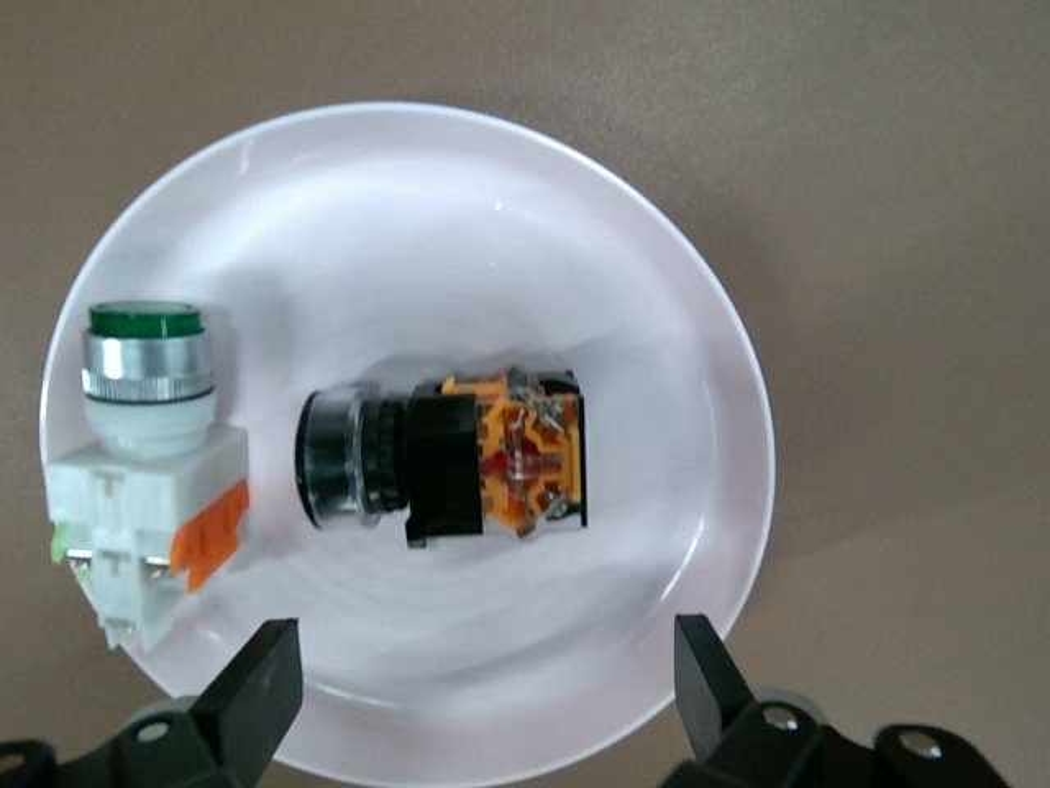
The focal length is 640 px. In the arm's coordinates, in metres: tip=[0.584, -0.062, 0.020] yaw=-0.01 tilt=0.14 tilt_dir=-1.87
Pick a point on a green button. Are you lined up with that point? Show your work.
Green button: at (118, 319)
Where the gripper would land: (494, 578)
Gap right in the image ≈ -0.083 m
Gap up in the image ≈ 0.081 m
Image right, in the arm's axes = (cos(yaw), sin(yaw)) = (cos(-0.01), sin(-0.01)) = (1.000, -0.010)
Image up, in the arm's axes = (-sin(yaw), cos(yaw)) = (0.010, 1.000)
Move = gap right * image right + gap up * image up = -0.083 * (1.000, -0.010) + 0.081 * (0.010, 1.000) = (-0.082, 0.082) m
Goal = tip + move = (0.584, -0.062) + (-0.082, 0.082) = (0.502, 0.020) m
Distance to move = sqrt((-0.082)^2 + 0.082^2) = 0.116 m
Lined up (within 0.02 m)? 0.116 >= 0.02, so no
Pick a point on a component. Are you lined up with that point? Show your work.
Component: at (148, 501)
Where the gripper would land: (494, 578)
Gap right in the image ≈ -0.078 m
Gap up in the image ≈ 0.039 m
Image right, in the arm's axes = (cos(yaw), sin(yaw)) = (cos(-0.01), sin(-0.01)) = (1.000, -0.010)
Image up, in the arm's axes = (-sin(yaw), cos(yaw)) = (0.010, 1.000)
Move = gap right * image right + gap up * image up = -0.078 * (1.000, -0.010) + 0.039 * (0.010, 1.000) = (-0.078, 0.040) m
Goal = tip + move = (0.584, -0.062) + (-0.078, 0.040) = (0.506, -0.022) m
Distance to move = sqrt((-0.078)^2 + 0.040^2) = 0.088 m
Lined up (within 0.02 m)? 0.088 >= 0.02, so no
